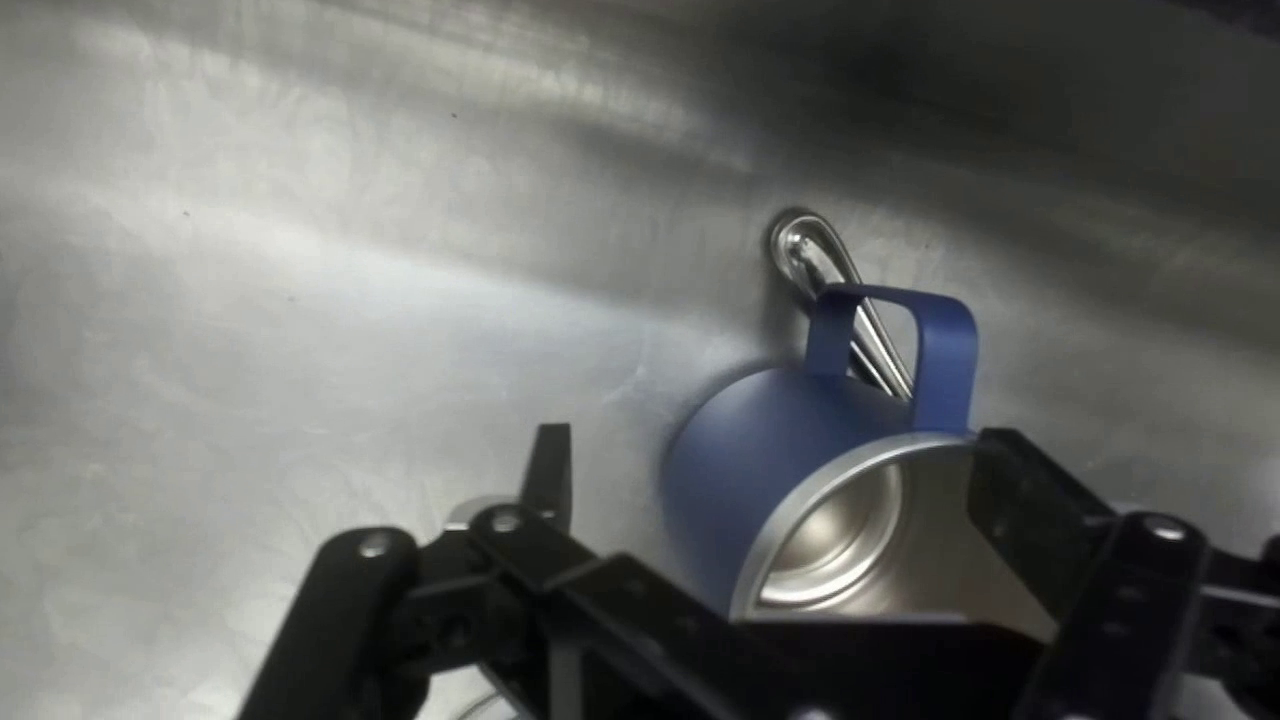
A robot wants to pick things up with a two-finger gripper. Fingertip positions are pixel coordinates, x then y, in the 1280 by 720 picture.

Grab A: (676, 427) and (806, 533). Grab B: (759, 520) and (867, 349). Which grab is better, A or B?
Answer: A

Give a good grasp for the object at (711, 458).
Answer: [[743, 370], [878, 498]]

